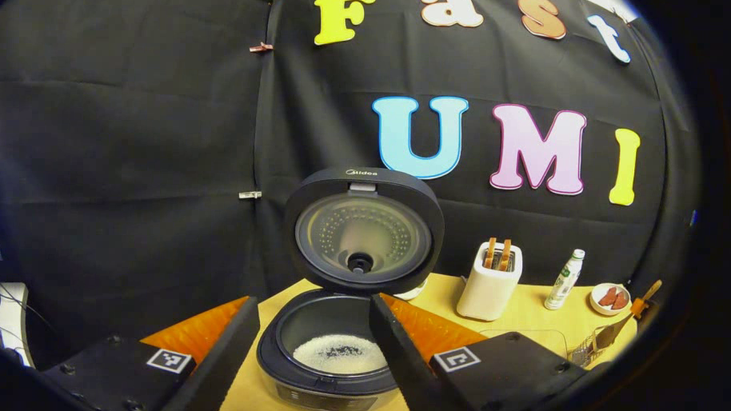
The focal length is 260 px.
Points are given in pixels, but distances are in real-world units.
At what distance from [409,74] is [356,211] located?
0.661 m

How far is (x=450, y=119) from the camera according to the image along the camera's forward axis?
0.753 m

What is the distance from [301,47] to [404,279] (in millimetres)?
1032

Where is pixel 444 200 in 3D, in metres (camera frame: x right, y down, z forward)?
(0.263, -0.015, 0.822)

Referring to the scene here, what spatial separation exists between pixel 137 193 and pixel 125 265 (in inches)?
10.42

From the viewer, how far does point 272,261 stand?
1057mm

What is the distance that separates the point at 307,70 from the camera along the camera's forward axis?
86.5 centimetres

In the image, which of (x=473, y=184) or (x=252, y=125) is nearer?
(x=473, y=184)

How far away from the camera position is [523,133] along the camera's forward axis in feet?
2.250

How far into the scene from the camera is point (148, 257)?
0.571 m

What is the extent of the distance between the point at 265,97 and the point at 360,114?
434 millimetres

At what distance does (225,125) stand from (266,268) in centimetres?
72.7

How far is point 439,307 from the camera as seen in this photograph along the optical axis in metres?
0.651

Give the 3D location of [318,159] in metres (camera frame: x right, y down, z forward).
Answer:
(-0.172, -0.194, 0.923)

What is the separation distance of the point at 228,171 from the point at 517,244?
1.084m

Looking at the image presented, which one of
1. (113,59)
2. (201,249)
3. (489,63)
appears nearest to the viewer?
(113,59)

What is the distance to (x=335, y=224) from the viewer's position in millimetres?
384

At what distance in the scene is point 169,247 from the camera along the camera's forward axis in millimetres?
643

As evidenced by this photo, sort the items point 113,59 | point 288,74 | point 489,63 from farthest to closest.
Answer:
point 288,74, point 489,63, point 113,59

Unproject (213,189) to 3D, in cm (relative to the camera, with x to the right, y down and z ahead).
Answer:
(-53.8, -5.7, 78.9)

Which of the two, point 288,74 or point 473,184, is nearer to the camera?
point 473,184

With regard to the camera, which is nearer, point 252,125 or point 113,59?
point 113,59

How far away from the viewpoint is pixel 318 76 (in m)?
0.858
